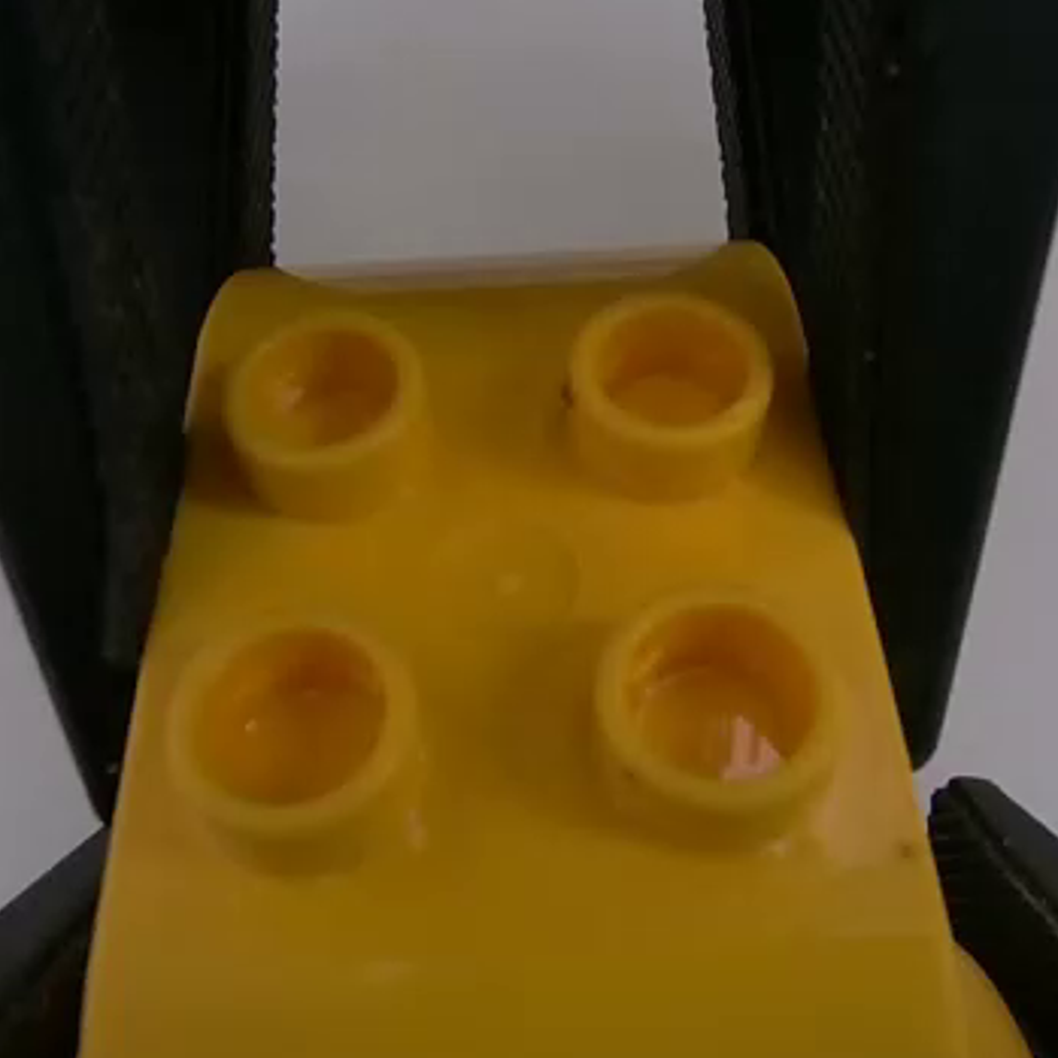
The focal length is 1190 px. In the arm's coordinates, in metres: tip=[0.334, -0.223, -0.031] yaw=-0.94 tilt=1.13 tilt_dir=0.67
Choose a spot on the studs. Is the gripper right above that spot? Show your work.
Studs: pixel (668, 392)
Where the gripper would land: (556, 862)
Error right in the picture ~ 0.010 m
Error up in the picture ~ 0.007 m
Picture right, in the arm's axes = (cos(yaw), sin(yaw)) = (cos(-0.94), sin(-0.94)) = (0.590, -0.808)
Picture up, in the arm's axes = (-sin(yaw), cos(yaw)) = (0.808, 0.590)
Move = error right * picture right + error up * picture up = 0.010 * (0.590, -0.808) + 0.007 * (0.808, 0.590) = (0.012, -0.004) m
Goal = tip + move = (0.334, -0.223) + (0.012, -0.004) = (0.346, -0.227) m
Length of the move = sqrt(0.012**2 + (-0.004)**2) = 0.013 m
Lined up (within 0.02 m)? 0.013 < 0.02, so yes
